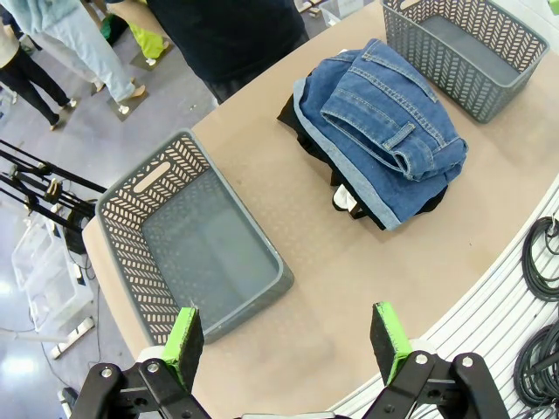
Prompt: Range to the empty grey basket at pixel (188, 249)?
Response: 56.0 cm.

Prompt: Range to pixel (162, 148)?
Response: 50.1 cm.

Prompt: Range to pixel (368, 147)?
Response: 41.7 cm.

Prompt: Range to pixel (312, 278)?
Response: 49.3 cm.

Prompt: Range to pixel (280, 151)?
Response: 58.1 cm.

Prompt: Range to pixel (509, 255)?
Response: 53.4 cm.

